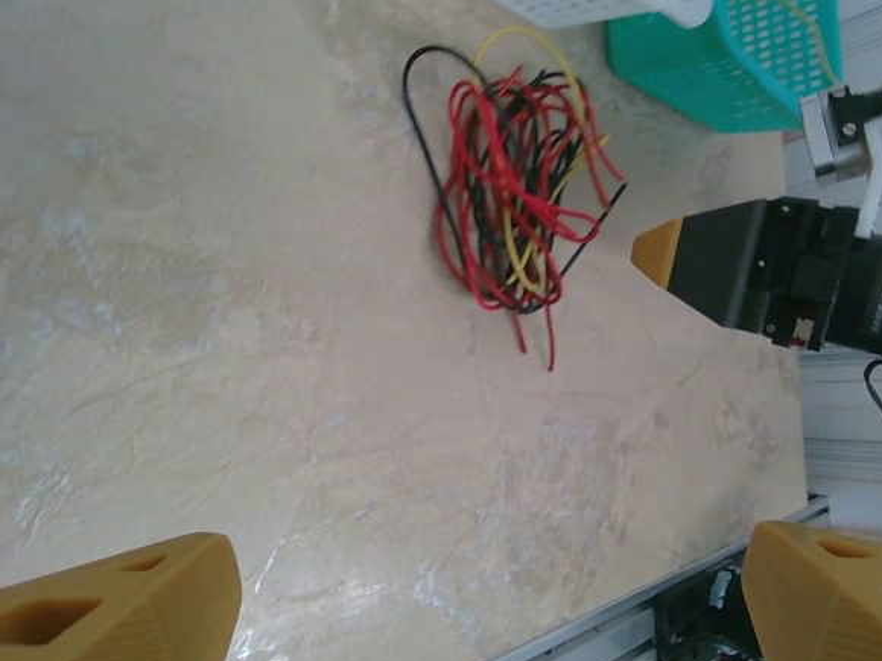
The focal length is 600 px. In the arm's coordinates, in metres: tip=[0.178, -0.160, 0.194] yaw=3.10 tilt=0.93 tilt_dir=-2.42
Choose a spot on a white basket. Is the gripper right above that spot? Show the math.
White basket: pixel (555, 2)
Spot straight below the gripper: (148, 470)
Error right in the image ≈ 0.190 m
Error up in the image ≈ 0.272 m
Image right, in the arm's axes = (cos(yaw), sin(yaw)) = (cos(3.10), sin(3.10)) = (-0.999, 0.042)
Image up, in the arm's axes = (-sin(yaw), cos(yaw)) = (-0.042, -0.999)
Move = error right × image right + error up × image up = 0.190 × (-0.999, 0.042) + 0.272 × (-0.042, -0.999) = (-0.201, -0.264) m
Target = tip + move = (0.178, -0.160) + (-0.201, -0.264) = (-0.023, -0.424) m
Distance to move = √((-0.201)² + (-0.264)²) = 0.332 m
Lined up (within 0.02 m)? 0.332 ≥ 0.02, so no
